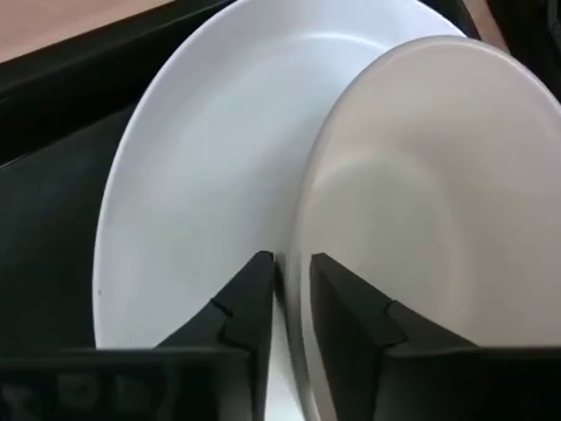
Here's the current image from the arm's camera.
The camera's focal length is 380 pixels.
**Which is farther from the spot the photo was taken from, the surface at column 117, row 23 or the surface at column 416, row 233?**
surface at column 416, row 233

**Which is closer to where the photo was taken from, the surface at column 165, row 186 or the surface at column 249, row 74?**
surface at column 165, row 186

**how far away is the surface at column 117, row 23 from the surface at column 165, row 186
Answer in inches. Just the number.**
2.3

